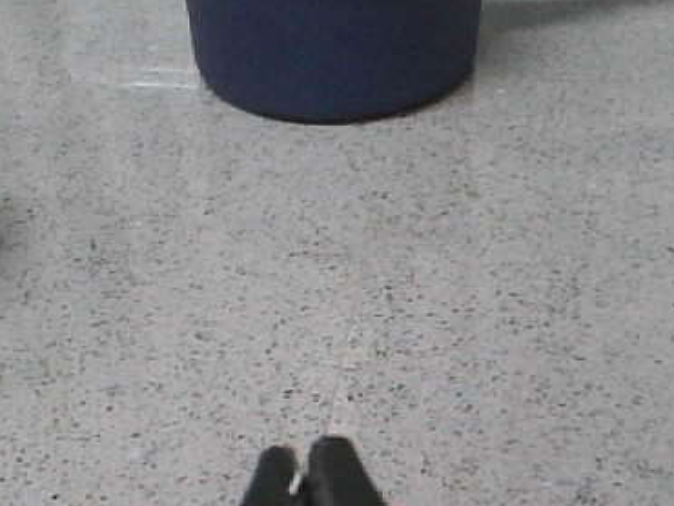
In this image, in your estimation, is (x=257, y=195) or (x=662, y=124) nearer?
(x=257, y=195)

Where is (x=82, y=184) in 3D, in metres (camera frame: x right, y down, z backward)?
(-0.120, -0.032, -0.421)

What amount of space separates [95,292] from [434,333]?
137 millimetres

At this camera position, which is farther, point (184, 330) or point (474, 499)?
point (184, 330)

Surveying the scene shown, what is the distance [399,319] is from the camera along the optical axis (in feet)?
1.122

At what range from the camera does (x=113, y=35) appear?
54.6 centimetres

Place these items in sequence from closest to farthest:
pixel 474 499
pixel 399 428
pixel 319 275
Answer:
pixel 474 499 < pixel 399 428 < pixel 319 275

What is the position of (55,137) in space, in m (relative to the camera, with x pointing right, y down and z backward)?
(-0.144, -0.059, -0.454)

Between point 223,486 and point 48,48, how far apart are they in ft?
1.143

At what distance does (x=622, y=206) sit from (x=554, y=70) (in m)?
0.127

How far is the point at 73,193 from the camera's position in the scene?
0.414 metres

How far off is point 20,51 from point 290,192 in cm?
22.7

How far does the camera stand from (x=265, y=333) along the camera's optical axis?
1.107 ft

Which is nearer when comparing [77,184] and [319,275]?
[319,275]

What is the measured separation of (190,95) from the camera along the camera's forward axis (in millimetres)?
486

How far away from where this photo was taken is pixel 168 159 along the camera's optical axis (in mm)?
436

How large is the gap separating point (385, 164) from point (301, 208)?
0.168ft

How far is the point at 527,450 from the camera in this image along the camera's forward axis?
0.292 m

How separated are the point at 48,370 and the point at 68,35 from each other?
0.952 ft

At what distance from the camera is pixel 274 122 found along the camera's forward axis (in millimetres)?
460

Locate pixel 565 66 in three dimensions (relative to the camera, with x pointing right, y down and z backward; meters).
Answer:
(0.123, -0.101, -0.495)

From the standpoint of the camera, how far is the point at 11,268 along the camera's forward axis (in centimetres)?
37.2

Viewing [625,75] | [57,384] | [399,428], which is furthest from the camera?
[625,75]
